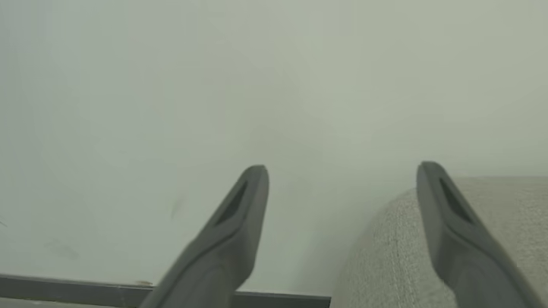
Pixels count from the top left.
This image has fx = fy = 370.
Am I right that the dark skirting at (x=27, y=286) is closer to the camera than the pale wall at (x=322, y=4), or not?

no

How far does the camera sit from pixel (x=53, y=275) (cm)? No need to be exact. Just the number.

57

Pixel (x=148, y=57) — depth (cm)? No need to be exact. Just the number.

37

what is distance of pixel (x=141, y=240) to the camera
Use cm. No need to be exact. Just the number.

50

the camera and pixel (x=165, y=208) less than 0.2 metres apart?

no

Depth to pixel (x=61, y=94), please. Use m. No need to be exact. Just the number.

0.41

